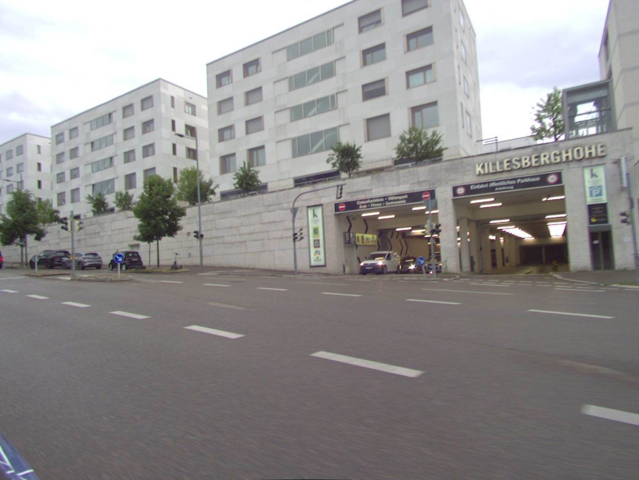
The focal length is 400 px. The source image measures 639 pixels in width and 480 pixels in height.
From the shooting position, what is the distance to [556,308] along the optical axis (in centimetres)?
874

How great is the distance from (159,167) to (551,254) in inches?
2739

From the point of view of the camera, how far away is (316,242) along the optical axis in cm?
3043

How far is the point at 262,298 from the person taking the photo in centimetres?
1098

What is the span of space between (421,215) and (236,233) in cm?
1608

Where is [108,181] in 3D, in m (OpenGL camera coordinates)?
(-28.21, 7.60, -52.57)

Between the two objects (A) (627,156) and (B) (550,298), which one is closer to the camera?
(B) (550,298)

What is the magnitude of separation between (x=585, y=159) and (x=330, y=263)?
1669 cm

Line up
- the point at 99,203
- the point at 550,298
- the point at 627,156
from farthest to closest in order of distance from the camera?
the point at 99,203 > the point at 627,156 > the point at 550,298

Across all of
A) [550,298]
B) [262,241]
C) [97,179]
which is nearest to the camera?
[550,298]

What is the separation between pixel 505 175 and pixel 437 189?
156 inches

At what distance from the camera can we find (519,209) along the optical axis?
1222 inches

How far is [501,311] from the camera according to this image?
8291 mm

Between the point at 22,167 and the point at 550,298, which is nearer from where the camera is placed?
the point at 550,298

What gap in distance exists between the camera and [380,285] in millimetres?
15439

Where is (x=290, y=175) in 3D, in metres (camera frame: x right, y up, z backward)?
(-2.75, 5.93, -37.52)

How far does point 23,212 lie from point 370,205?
121 ft

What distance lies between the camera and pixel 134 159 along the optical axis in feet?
163

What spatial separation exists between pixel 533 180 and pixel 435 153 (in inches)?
251

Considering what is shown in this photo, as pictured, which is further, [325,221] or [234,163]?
[234,163]

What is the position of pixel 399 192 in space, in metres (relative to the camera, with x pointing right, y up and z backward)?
(5.39, 3.13, -27.09)

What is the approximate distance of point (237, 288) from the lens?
1422 cm

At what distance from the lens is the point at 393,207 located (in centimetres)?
2872
